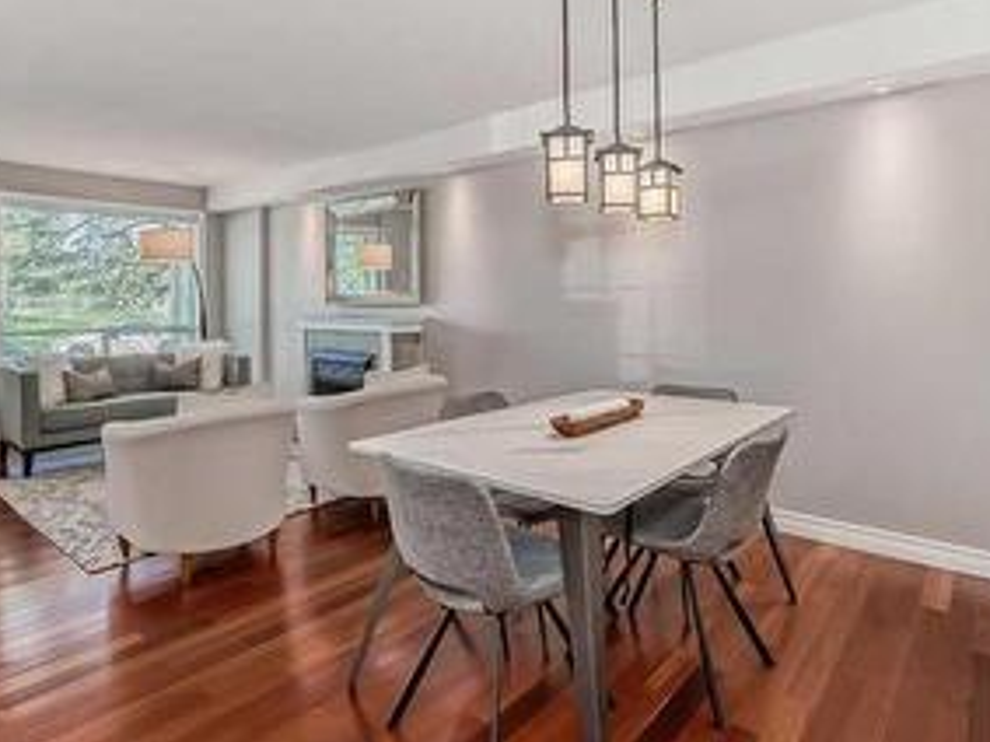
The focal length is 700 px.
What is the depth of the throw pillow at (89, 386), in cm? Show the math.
Edges: (64, 384), (113, 384)
Physical size ~ 35.8 cm
Size in pixels = 113 - 64 = 49 px
Distance from the camera = focal length * physical size / size in pixels = 700 * 35.8 / 49 = 511.4 cm
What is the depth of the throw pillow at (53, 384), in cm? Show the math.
Edges: (51, 355), (51, 408)
Physical size ~ 36.3 cm
Size in pixels = 408 - 355 = 53 px
Distance from the camera = focal length * physical size / size in pixels = 700 * 36.3 / 53 = 479.4 cm
